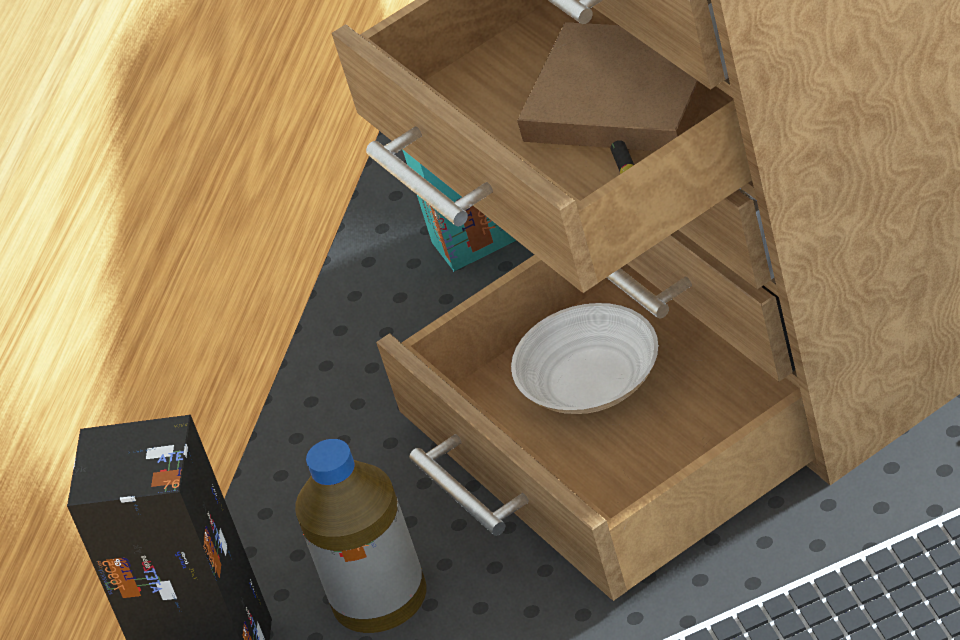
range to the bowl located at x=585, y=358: 8.5ft
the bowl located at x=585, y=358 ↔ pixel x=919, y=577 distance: 1.1ft
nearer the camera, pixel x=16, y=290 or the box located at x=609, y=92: The box located at x=609, y=92
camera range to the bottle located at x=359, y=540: 7.9ft
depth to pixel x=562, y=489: 7.9ft
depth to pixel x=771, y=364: 7.9ft
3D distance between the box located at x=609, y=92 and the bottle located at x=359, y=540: 1.1ft
